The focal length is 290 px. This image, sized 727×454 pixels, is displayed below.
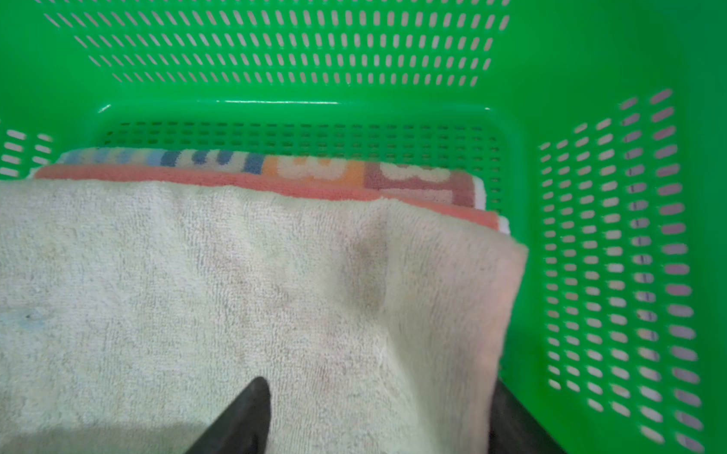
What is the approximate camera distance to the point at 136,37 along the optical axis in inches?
6.52

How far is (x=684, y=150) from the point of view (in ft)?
0.352

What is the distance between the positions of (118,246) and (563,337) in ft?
0.763

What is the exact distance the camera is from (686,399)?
103 mm

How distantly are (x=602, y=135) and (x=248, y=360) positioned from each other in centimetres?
19.9

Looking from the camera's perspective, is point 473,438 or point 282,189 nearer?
point 473,438

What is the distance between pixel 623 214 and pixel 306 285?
148 millimetres

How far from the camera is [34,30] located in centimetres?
16.0

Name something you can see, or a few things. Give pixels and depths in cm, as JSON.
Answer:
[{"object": "green basket", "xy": [587, 80], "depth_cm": 14.1}, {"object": "cream towel", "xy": [184, 282], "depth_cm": 14.0}, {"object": "coral towel", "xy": [184, 176], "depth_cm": 16.0}, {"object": "striped towel", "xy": [309, 166], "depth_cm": 17.4}]

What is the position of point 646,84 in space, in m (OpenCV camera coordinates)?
(0.120, -0.057, 0.119)

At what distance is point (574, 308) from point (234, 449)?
0.540 feet

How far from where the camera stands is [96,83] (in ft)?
0.628

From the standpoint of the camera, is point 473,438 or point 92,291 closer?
point 473,438

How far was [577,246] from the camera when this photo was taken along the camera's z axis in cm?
15.1

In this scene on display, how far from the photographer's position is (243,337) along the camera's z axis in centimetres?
13.8

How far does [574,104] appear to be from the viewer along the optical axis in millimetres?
152

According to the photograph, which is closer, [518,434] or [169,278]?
[518,434]

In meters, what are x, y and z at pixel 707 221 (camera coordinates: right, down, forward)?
(0.123, -0.002, 0.100)
